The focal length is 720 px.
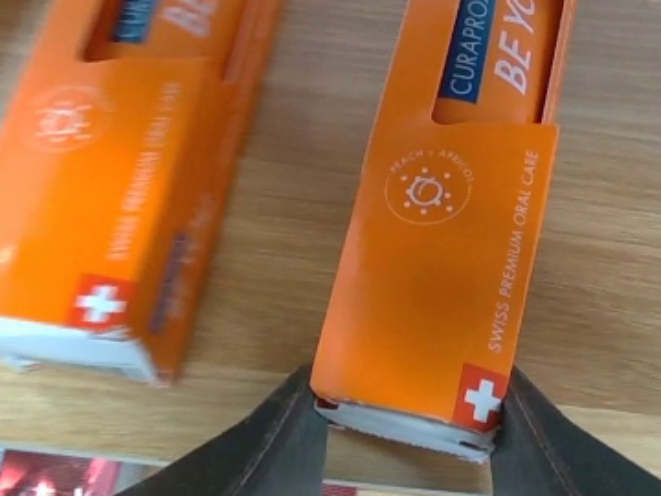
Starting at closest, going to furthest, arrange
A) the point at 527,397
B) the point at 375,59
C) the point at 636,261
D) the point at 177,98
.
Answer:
the point at 527,397 → the point at 177,98 → the point at 636,261 → the point at 375,59

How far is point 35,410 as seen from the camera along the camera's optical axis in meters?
0.16

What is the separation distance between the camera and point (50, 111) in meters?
0.15

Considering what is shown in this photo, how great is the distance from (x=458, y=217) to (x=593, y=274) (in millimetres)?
60

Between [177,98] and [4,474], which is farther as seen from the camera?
[4,474]

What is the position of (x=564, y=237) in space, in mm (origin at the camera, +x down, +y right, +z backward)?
(-3, 59, -177)

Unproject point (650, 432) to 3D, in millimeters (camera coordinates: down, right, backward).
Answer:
(42, 73, -156)

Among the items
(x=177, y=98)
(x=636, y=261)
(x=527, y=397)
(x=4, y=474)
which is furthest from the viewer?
(x=4, y=474)

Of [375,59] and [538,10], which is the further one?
[375,59]

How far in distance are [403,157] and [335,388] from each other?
0.05 metres

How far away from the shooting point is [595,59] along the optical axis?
0.657ft

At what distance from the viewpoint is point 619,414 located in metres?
0.16

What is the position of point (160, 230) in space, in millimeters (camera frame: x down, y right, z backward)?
(-3, -32, -141)

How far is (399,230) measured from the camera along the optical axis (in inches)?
5.21

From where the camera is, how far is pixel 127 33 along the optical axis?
0.541 feet

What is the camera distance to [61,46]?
0.514ft

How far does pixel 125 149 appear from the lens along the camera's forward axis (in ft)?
0.48

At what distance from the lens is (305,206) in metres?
0.18

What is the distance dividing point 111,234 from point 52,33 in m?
0.05

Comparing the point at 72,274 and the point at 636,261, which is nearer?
the point at 72,274

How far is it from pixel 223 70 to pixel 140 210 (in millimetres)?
49

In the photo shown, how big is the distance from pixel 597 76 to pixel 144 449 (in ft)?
0.50

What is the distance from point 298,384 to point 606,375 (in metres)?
0.08
